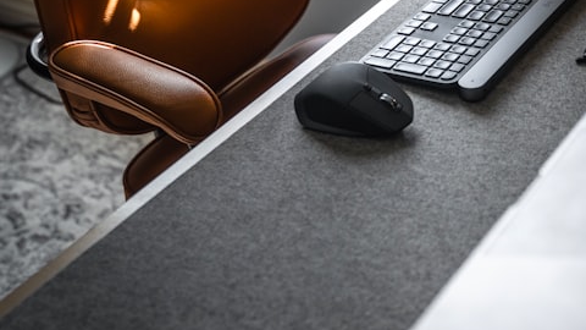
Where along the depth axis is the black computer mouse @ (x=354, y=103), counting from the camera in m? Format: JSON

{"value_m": 1.7}

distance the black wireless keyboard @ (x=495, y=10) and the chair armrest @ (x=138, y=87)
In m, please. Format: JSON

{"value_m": 0.5}

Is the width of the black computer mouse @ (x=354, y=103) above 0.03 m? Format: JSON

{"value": true}

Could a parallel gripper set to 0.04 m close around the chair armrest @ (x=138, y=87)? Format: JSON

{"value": false}

